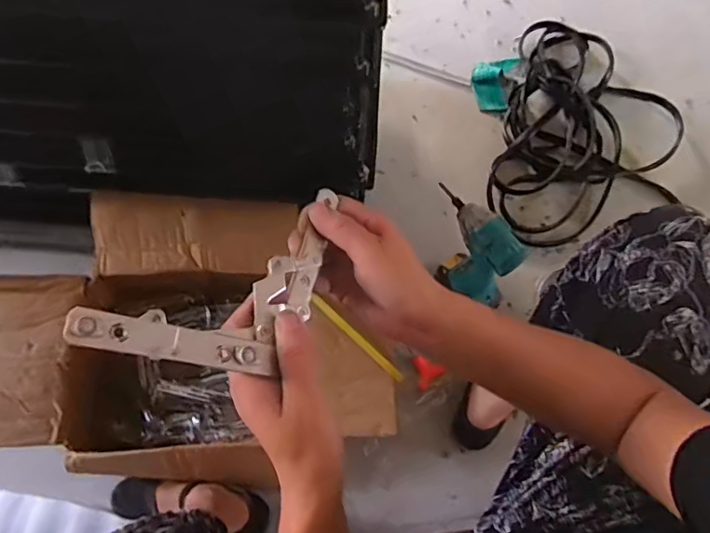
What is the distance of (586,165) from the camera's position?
116.7 cm

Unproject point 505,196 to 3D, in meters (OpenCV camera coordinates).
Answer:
(0.324, -0.151, 1.141)

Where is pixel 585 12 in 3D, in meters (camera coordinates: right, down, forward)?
(0.595, -0.655, 1.368)

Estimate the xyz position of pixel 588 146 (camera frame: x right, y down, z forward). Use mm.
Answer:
(523, -268, 1187)

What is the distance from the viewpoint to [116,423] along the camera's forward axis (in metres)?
0.893

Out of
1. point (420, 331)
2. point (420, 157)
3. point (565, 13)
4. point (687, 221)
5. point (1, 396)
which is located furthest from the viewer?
point (565, 13)

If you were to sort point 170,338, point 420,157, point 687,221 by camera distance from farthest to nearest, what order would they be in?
point 420,157 → point 687,221 → point 170,338

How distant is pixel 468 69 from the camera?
128.7 centimetres

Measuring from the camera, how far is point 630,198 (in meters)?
1.133

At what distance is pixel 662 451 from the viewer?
37.6 centimetres

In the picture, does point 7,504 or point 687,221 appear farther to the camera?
point 7,504

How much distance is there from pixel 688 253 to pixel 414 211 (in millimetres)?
626

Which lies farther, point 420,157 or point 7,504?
point 420,157

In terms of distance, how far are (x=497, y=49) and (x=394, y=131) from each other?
38.9 cm

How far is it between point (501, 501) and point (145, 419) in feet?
1.891

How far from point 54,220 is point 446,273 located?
74.5 cm

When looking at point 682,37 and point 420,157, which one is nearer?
point 420,157

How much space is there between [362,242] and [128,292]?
0.675 m

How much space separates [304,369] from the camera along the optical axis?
1.105ft

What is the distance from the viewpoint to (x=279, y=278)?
1.189 ft

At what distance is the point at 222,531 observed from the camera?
70.6 cm

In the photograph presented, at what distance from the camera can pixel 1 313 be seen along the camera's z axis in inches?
32.47

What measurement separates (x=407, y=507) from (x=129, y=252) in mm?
628
